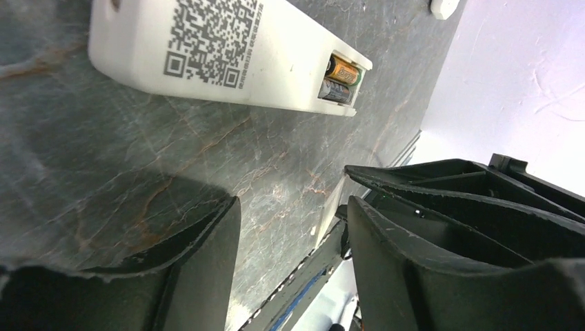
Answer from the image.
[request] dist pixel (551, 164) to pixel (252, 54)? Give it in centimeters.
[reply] about 70.5 centimetres
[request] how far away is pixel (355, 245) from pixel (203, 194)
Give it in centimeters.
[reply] about 6.9 centimetres
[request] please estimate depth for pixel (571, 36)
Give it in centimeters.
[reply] about 49.9 centimetres
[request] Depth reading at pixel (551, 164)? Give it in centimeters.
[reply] about 57.6 centimetres
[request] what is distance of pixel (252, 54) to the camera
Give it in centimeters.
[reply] about 9.0 centimetres
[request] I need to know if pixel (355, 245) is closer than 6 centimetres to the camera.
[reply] no
